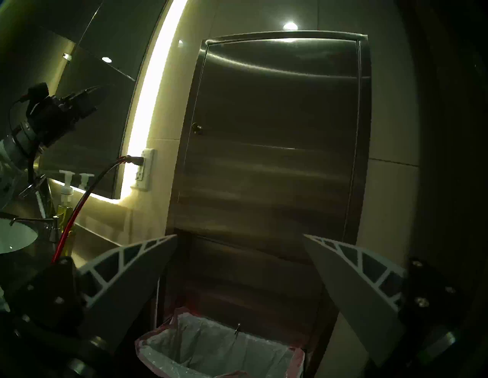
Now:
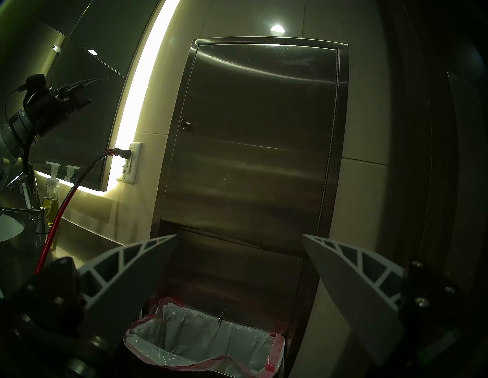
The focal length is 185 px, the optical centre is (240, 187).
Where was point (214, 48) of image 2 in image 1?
[225, 47]
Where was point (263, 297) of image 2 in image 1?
[283, 311]
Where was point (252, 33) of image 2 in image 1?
[264, 28]
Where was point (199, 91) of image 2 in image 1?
[211, 93]
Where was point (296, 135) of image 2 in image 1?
[317, 135]
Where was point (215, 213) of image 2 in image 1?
[230, 221]
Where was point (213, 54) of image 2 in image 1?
[224, 54]
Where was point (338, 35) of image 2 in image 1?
[355, 26]
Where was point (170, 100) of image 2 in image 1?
[181, 103]
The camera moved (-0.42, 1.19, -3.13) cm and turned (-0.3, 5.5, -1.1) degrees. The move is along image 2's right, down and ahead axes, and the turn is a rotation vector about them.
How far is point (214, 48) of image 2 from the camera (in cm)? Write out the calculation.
In image 1: (225, 47)
Lens distortion: too large to triangulate
Estimated depth: about 47.6 cm
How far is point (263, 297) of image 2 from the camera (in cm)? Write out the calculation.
In image 1: (283, 311)
Lens distortion: too large to triangulate
Estimated depth: about 44.8 cm
